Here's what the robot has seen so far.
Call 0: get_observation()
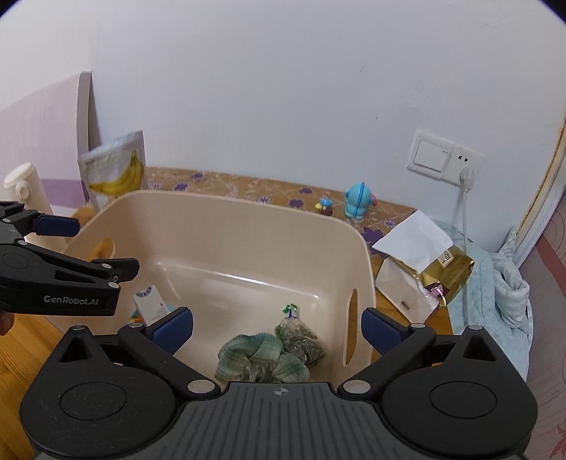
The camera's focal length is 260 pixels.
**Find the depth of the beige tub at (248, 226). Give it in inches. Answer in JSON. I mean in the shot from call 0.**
{"result_in": 12.0}

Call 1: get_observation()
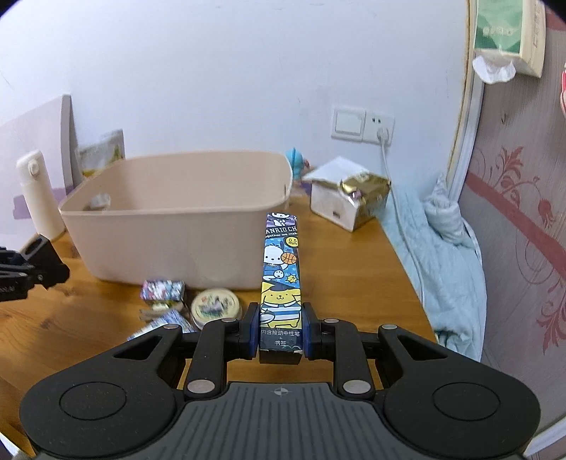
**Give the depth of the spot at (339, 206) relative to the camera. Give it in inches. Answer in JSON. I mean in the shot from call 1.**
{"result_in": 17.1}

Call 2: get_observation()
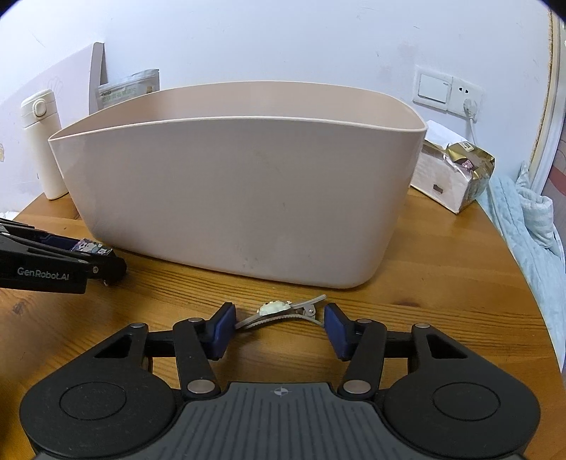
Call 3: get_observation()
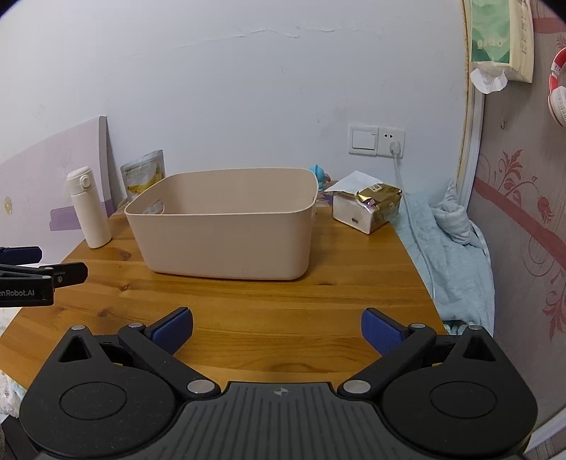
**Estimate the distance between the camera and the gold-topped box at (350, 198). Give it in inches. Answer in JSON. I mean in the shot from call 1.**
{"result_in": 16.3}

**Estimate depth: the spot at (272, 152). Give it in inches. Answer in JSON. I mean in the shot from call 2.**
{"result_in": 4.3}

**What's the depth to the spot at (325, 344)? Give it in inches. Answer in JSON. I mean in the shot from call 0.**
{"result_in": 10.7}

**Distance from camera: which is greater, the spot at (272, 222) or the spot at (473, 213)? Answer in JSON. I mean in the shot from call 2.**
{"result": "spot at (473, 213)"}

